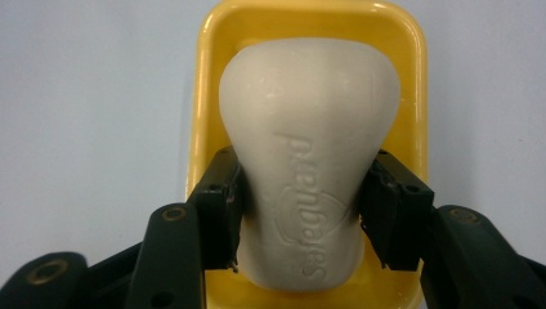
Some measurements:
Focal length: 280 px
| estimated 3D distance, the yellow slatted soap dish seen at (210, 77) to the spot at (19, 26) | 119 millimetres. |
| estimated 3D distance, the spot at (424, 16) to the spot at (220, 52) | 115 millimetres. |
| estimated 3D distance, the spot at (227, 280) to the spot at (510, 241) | 148 millimetres. |
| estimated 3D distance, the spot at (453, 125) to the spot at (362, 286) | 101 millimetres. |
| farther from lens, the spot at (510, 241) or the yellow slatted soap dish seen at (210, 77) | The spot at (510, 241). |
